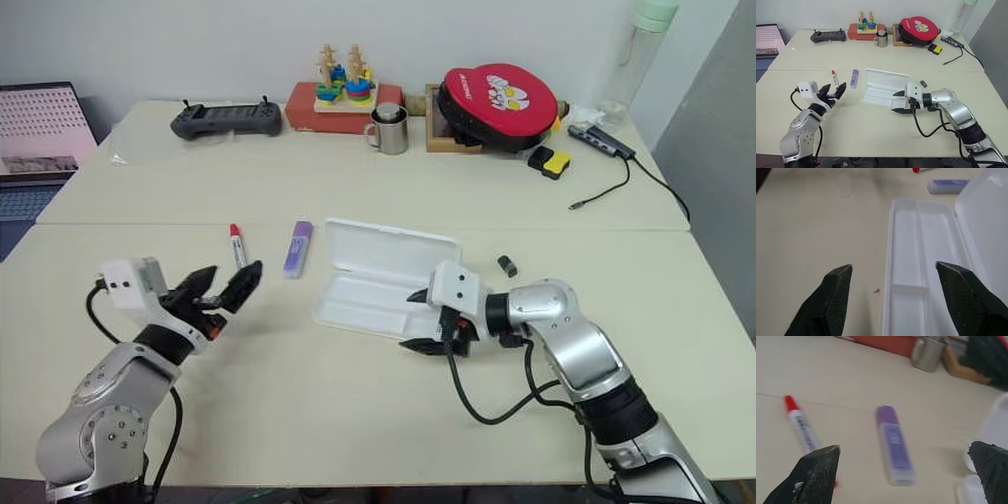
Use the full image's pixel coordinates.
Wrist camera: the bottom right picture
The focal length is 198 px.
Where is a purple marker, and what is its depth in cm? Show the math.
Location: (895, 444)
Opposite edges: (881, 449), (904, 443)
Apparent size = sqrt((904 - 881)^2 + (449 - 443)^2) = 24 px
True size ≈ 2.7 cm
Distance = focal length * true size / apparent size = 198 * 2.7 / 24 = 22.3 cm
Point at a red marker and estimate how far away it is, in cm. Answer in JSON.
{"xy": [802, 428], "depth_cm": 20.3}
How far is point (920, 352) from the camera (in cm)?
46.1
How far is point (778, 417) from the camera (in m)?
0.220
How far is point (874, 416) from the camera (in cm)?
27.2
